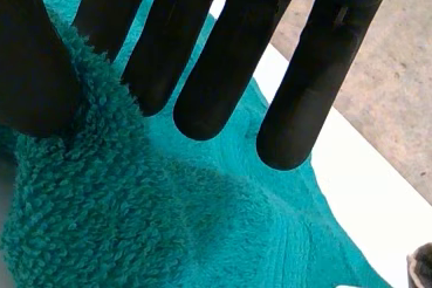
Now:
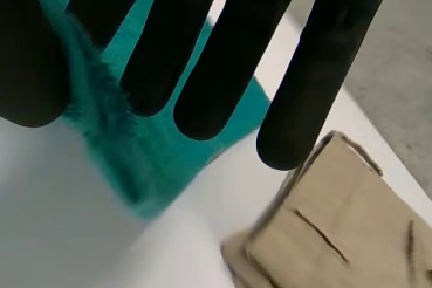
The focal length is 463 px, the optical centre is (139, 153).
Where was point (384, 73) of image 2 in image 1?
out of view
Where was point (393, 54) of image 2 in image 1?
out of view
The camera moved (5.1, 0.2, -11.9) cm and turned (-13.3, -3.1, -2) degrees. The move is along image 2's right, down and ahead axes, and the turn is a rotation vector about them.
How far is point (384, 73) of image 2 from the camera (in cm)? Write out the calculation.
Match in image 1: out of view, so can't triangulate
Depth by eye ≈ 58.4 cm
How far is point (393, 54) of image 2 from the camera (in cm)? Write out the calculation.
Match in image 1: out of view, so can't triangulate
Depth by eye ≈ 56.7 cm
